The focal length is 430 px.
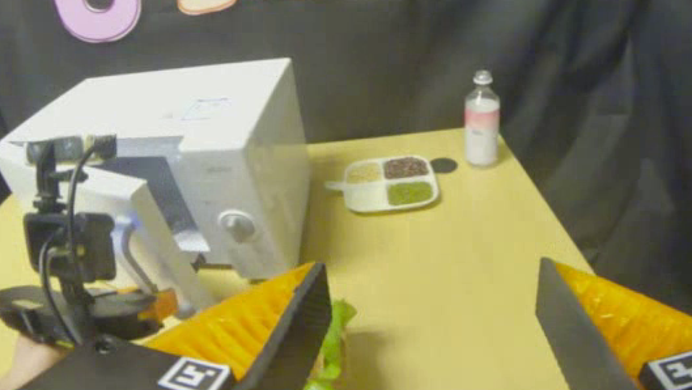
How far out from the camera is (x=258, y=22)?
2.301ft

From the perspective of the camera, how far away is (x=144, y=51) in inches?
29.16

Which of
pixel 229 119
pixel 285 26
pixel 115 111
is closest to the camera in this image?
pixel 229 119

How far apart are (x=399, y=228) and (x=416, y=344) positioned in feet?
0.75

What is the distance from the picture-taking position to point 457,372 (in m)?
0.41

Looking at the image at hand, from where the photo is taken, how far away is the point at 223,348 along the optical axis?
102 millimetres

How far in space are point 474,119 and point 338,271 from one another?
0.36m

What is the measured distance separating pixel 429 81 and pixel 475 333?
0.55 metres

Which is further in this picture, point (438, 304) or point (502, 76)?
point (502, 76)

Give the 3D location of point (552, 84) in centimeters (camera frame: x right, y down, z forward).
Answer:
(43.0, -25.0, 76.6)

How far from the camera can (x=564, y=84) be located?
773mm

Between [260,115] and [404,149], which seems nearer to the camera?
[260,115]

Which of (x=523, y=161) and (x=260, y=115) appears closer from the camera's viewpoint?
(x=260, y=115)

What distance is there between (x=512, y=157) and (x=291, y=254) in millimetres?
448

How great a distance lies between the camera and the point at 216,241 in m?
0.51

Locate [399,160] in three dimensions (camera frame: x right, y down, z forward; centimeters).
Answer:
(9.9, -7.2, 77.1)

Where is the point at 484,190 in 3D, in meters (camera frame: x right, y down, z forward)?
(0.227, -0.004, 0.668)

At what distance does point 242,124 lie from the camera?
1.486 ft

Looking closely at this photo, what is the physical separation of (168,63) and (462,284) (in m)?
0.70

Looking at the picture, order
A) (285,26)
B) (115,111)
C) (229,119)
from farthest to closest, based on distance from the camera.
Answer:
(285,26)
(115,111)
(229,119)

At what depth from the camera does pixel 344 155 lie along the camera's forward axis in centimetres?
83.7

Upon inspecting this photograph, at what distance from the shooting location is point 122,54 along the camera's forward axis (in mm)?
743

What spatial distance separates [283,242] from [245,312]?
1.355 feet
